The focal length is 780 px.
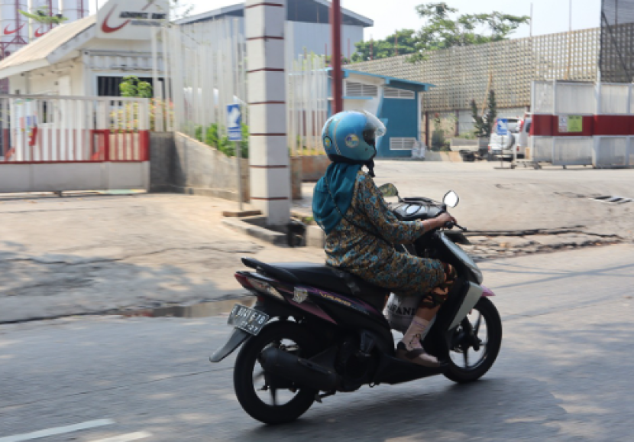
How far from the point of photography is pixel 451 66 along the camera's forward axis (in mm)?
37031

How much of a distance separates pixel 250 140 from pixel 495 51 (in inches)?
1006

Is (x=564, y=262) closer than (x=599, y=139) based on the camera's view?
Yes

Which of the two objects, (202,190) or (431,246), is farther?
(202,190)

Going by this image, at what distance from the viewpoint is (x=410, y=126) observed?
35.9 metres

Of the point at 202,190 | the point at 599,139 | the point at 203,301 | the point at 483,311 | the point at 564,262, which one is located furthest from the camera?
the point at 599,139

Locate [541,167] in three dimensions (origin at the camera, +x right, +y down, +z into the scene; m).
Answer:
(7.14, -1.68, 24.73)

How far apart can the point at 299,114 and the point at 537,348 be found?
356 inches

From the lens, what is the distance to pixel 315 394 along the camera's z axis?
14.1 feet

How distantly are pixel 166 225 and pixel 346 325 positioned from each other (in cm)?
703

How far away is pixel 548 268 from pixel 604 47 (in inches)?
766

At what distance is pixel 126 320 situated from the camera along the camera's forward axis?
7.03 m

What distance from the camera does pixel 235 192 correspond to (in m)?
12.6

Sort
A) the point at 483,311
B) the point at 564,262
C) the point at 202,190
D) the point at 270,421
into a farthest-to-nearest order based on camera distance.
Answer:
1. the point at 202,190
2. the point at 564,262
3. the point at 483,311
4. the point at 270,421

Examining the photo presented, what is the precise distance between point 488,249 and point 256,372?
742 centimetres

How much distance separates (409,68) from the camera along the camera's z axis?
39344 millimetres

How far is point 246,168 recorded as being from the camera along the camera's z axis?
40.5 feet

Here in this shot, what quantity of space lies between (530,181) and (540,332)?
35.1ft

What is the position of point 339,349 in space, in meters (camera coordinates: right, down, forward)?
(0.12, 0.70, 4.28)

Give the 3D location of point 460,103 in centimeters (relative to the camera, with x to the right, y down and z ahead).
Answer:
(680, -557, 3700)

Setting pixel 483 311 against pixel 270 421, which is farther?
pixel 483 311

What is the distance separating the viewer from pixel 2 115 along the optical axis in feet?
45.6

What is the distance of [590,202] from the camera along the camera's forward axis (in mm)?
14578
